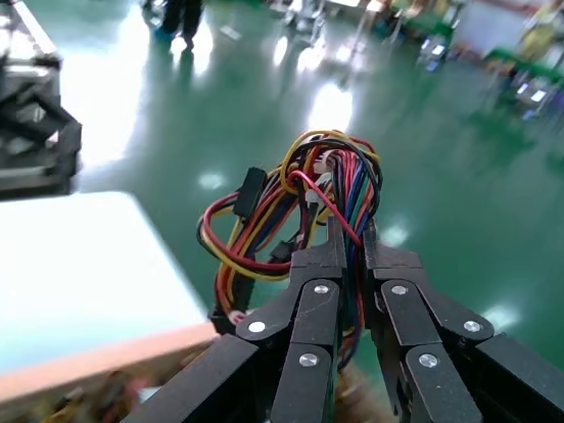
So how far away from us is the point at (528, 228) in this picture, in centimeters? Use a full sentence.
From the lens, the point at (528, 228) is about 285.7 cm away.

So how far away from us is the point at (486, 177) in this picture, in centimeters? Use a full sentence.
From the lens, the point at (486, 177) is about 337.7 cm away.

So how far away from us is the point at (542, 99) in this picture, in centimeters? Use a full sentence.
From the lens, the point at (542, 99) is about 485.1 cm away.

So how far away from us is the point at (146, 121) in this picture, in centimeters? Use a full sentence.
From the lens, the point at (146, 121) is about 283.0 cm away.

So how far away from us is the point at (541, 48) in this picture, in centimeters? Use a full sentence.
From the lens, the point at (541, 48) is about 475.2 cm away.

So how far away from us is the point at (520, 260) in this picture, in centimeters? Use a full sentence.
From the lens, the point at (520, 260) is about 252.3 cm away.

